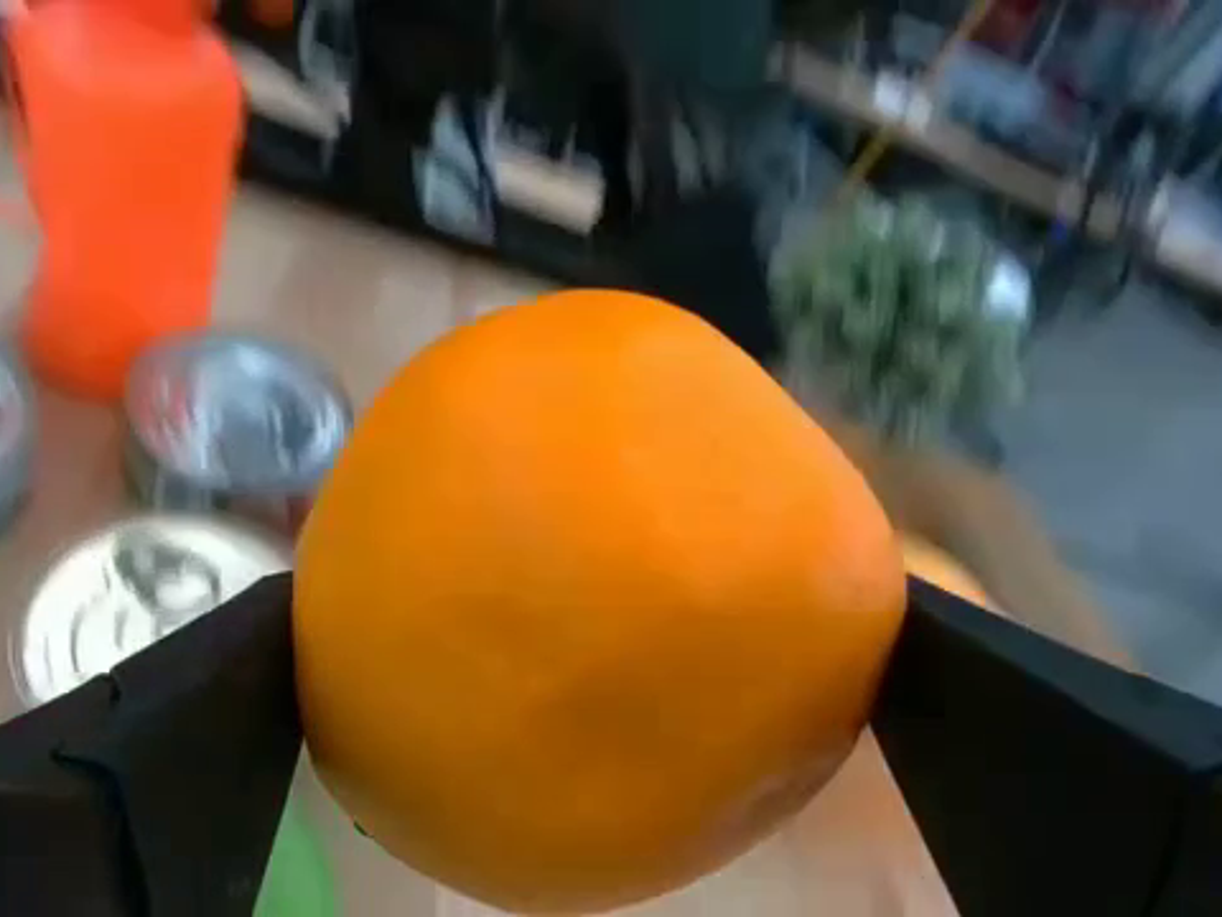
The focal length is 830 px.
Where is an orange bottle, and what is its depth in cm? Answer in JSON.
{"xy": [126, 85], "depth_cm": 25.2}
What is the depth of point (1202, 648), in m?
2.260
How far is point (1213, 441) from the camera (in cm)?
350.7
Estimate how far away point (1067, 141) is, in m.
2.124
